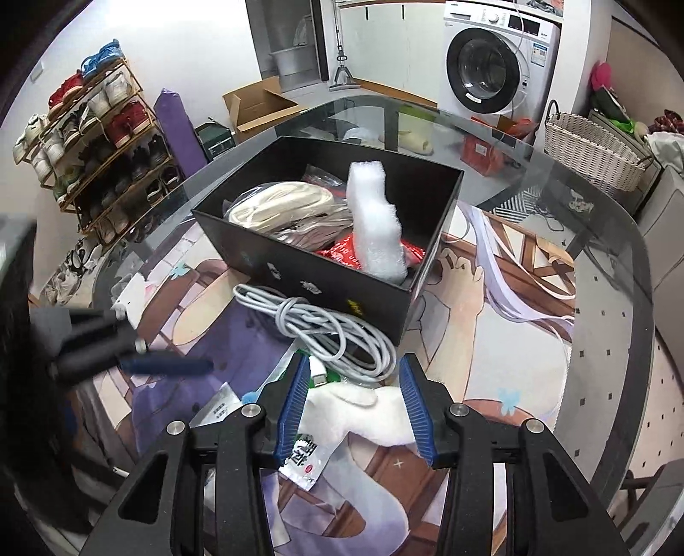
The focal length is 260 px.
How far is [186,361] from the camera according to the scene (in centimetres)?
12.5

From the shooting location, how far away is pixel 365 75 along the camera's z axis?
1.57 metres

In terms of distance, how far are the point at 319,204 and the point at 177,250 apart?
0.18 m

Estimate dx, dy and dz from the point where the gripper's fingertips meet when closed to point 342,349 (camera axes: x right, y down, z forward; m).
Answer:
(-0.008, -0.006, 0.023)

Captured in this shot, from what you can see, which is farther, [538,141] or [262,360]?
[538,141]

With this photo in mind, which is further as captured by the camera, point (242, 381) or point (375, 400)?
point (242, 381)

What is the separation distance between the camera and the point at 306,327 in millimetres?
164

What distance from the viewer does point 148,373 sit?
111 millimetres

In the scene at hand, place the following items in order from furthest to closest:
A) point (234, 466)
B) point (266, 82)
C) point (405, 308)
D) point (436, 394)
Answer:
point (266, 82) → point (405, 308) → point (436, 394) → point (234, 466)

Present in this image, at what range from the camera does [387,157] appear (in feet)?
0.61

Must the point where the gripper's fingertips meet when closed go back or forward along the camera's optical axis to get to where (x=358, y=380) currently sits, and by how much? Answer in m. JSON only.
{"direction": "forward", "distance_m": 0.035}

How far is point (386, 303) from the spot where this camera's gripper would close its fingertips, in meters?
0.04

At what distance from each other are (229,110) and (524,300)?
1.54 meters

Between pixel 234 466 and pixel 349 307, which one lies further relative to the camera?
pixel 349 307

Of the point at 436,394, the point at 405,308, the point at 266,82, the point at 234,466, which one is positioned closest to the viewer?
the point at 234,466

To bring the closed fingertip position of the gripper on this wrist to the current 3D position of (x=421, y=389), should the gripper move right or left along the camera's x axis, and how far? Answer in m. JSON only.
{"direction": "right", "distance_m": 0.024}

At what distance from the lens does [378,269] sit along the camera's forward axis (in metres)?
0.16

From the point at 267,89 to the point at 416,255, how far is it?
147.1 cm

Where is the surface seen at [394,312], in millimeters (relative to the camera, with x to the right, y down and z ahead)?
(22, 8, 140)

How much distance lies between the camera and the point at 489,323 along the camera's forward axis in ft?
0.60

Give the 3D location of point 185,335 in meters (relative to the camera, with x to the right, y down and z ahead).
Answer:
(-0.147, 0.033, 0.195)

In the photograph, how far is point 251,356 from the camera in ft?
0.60

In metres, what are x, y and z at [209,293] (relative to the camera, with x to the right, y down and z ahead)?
(-0.132, -0.003, 0.214)

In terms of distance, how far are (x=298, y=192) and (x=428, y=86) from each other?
1.69 meters

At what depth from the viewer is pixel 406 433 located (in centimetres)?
13.4

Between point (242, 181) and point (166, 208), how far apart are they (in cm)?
25.1

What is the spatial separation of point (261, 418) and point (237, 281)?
173mm
